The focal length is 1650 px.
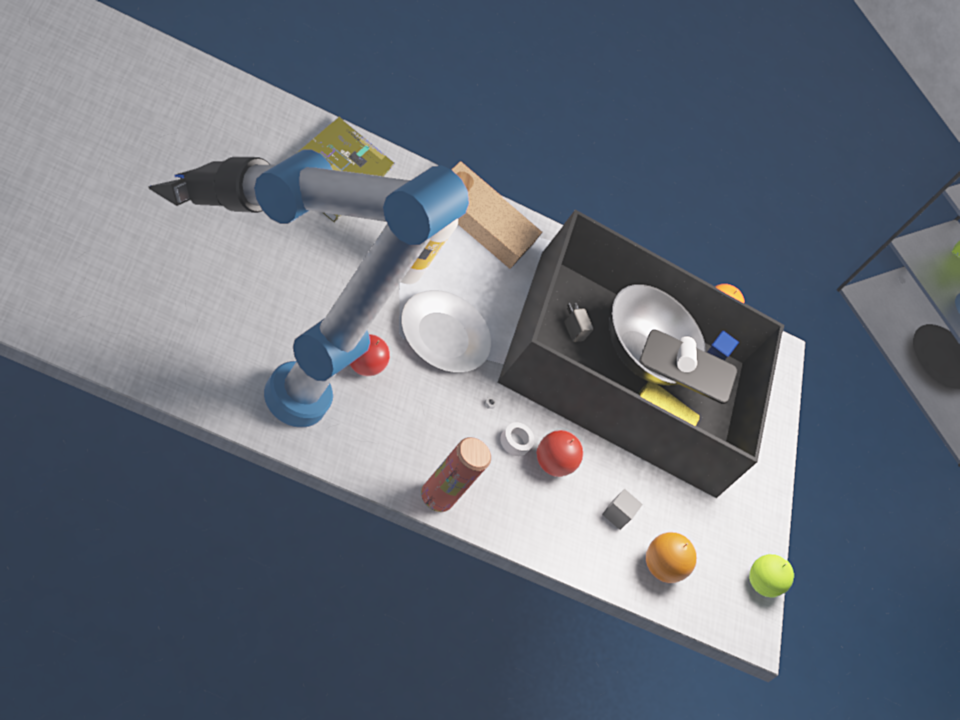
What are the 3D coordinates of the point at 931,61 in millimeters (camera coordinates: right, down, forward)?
(1386, -916, 5073)

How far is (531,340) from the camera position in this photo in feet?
8.091

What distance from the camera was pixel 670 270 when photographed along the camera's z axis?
269.2 centimetres

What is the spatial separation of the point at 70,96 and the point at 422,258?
0.583 metres

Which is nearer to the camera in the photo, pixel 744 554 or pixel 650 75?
pixel 744 554

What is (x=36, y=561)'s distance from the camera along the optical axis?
3030 millimetres

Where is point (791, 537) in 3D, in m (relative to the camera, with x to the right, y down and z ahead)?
(0.730, 0.416, 3.874)

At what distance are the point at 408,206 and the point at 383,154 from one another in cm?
72.7

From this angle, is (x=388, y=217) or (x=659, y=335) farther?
(x=659, y=335)

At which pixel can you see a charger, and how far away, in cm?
[578, 324], 264.1 cm

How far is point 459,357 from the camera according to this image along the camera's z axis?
253.8 centimetres

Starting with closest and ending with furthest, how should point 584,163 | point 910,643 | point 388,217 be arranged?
point 388,217 → point 910,643 → point 584,163

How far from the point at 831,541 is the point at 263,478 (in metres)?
1.413

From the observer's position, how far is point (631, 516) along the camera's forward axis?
247.3 centimetres

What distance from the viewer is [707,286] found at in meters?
2.697

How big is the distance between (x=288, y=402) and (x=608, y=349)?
60.8 cm

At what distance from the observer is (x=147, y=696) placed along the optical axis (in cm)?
298.2

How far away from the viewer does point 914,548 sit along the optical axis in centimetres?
403.0
